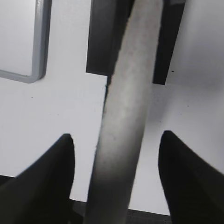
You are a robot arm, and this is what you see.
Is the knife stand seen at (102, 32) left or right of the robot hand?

Left for the knife stand seen at (102, 32).

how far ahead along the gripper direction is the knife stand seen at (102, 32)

It's 4.5 in.

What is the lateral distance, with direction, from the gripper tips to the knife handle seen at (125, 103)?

Best guess: 0.1 in right.

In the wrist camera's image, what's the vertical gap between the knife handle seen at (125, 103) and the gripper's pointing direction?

Go 1.5 in up.

